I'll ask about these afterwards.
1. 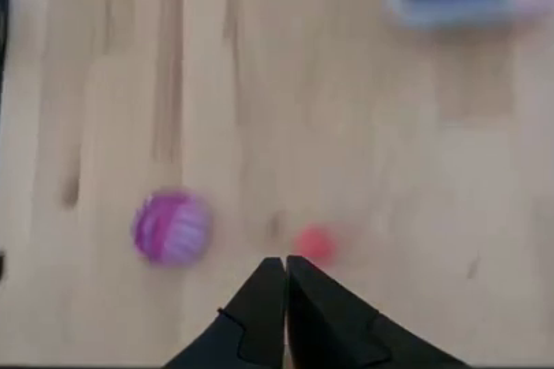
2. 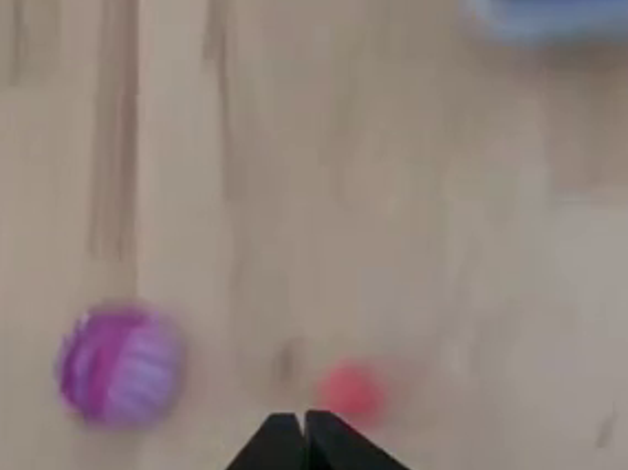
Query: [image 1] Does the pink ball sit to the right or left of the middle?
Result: left
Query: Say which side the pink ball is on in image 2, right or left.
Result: left
